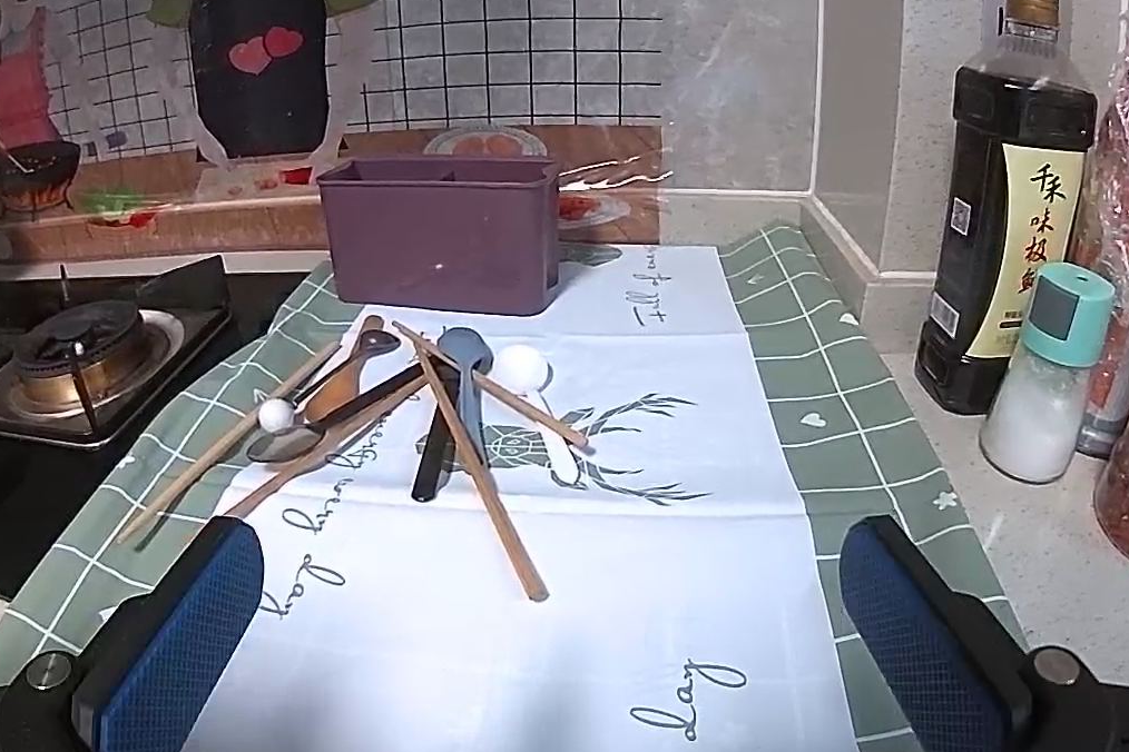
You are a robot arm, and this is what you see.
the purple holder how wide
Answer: 18.3 cm
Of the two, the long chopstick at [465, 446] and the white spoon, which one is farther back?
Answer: the white spoon
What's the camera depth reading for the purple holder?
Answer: 50.5 cm
